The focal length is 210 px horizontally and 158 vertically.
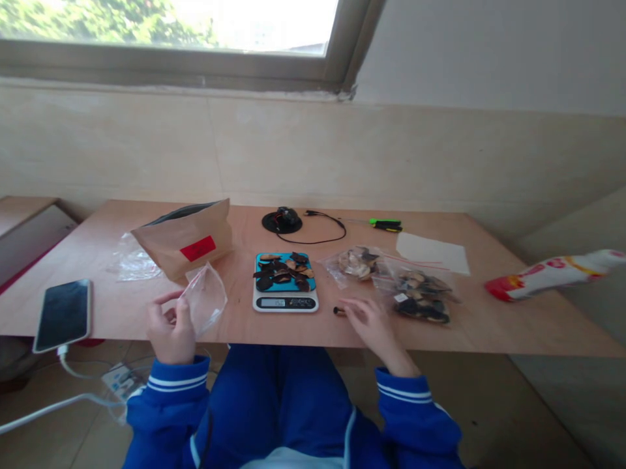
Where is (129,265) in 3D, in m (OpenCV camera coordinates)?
(-0.427, 0.097, 0.407)

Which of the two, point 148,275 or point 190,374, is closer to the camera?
point 190,374

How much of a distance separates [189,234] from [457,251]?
0.694 meters

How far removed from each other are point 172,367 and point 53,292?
0.370 metres

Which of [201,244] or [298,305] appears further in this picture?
[298,305]

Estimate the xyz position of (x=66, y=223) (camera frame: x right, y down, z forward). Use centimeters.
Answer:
(-86.6, -5.2, 56.7)

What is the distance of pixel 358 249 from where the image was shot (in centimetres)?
54.1

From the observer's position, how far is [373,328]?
360 millimetres

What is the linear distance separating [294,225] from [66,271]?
581 mm

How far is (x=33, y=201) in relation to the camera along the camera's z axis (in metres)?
0.482

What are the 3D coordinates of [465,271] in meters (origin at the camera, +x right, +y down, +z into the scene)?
(0.366, 0.121, 0.613)

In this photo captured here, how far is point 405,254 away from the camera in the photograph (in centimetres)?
62.5

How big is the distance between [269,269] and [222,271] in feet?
0.407

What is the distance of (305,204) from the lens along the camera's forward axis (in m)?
0.704

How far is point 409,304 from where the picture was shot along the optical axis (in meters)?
0.466

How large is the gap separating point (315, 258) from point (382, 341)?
26.4 cm

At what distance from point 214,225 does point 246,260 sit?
0.174 m

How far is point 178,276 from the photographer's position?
41.1 cm

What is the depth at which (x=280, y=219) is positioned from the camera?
2.027ft

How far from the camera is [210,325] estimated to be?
0.279 metres
